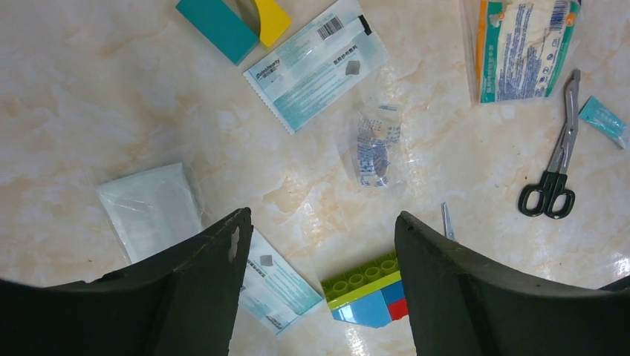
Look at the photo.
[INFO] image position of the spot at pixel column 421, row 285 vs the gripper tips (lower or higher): lower
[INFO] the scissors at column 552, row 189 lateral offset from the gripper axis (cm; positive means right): +23.4
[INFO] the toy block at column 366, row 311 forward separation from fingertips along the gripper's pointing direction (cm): 1.1
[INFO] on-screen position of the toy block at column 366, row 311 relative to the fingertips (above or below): below
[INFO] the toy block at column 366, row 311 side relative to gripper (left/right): right
